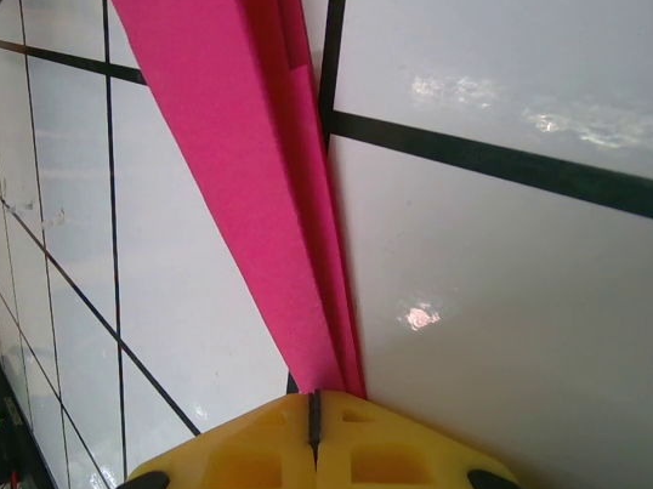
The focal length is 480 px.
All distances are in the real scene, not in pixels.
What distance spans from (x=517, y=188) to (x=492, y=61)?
0.02 m

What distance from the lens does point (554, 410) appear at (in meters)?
0.06

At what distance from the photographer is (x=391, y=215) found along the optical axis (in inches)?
3.04

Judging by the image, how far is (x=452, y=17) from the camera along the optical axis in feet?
0.21

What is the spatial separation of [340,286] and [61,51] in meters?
0.16

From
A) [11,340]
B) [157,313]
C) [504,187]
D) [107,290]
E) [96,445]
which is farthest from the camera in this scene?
[11,340]

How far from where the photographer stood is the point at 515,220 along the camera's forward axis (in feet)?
0.21

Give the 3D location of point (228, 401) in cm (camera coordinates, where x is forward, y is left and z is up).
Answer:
(12.7, 2.6, -4.2)

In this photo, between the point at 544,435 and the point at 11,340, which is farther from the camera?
the point at 11,340

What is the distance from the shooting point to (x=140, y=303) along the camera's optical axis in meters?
0.16

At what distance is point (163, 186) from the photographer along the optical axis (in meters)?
0.13

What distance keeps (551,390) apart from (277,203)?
0.05m

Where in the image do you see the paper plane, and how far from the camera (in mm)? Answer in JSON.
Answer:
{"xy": [228, 130], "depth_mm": 95}

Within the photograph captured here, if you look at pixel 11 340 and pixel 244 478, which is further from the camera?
pixel 11 340

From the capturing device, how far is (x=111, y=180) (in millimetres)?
162

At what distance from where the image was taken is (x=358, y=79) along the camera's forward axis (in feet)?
0.25

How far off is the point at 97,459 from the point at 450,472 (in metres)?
0.24

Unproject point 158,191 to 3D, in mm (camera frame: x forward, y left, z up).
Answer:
(136, 49, 15)
